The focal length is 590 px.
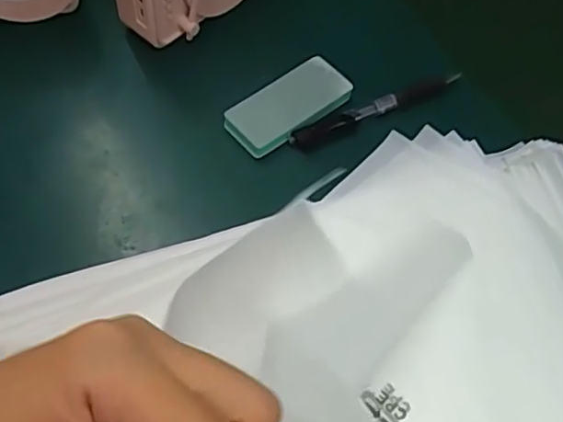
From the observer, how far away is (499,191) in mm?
350

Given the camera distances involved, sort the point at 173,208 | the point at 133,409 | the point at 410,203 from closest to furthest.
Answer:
the point at 133,409 → the point at 410,203 → the point at 173,208

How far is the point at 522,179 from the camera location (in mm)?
354

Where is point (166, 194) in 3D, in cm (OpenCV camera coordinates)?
(-8.1, -1.2, 40.5)

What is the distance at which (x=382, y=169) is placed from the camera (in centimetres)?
36.2

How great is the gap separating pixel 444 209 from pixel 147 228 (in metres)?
0.19

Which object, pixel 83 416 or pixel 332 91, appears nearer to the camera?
pixel 83 416

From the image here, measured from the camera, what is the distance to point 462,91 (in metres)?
0.53

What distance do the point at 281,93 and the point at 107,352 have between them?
1.042 feet

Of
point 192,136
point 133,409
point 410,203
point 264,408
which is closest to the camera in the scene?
point 133,409

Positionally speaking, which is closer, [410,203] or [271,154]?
[410,203]

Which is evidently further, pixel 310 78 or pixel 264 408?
pixel 310 78

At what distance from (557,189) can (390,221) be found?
96 mm

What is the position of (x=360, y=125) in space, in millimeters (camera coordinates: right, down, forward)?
(55, -62, 445)

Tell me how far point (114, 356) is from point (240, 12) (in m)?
0.42

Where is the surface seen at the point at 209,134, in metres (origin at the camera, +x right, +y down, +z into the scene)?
(-0.055, -0.057, 0.440)

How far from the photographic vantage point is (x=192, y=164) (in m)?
0.42

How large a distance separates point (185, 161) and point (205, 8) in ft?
0.44

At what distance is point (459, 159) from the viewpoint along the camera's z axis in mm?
358

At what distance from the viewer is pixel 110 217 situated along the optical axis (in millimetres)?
389

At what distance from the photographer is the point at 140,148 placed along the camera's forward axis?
435mm

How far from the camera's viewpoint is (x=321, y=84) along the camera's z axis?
0.44 meters

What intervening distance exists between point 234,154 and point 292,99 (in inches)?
2.30
